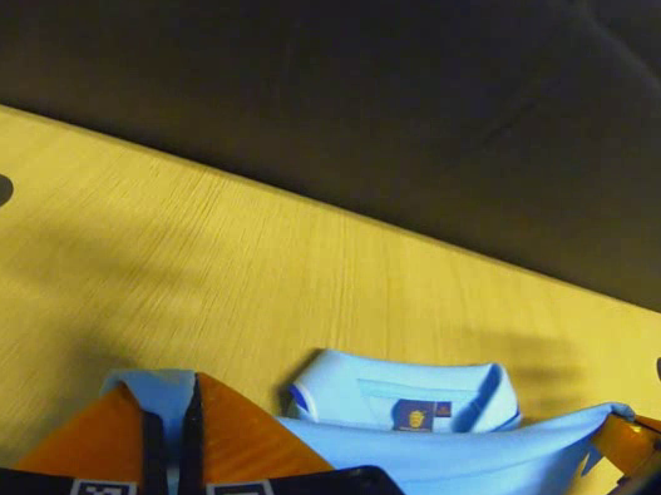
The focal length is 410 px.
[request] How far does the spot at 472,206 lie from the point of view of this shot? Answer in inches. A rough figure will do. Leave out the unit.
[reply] 12
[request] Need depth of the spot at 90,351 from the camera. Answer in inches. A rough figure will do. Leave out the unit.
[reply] 7
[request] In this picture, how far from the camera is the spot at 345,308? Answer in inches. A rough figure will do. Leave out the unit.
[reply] 11
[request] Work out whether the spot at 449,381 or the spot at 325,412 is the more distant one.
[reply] spot at 449,381
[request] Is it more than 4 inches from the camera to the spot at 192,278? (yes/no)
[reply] yes
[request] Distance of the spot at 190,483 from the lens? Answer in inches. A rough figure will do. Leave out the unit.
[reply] 3
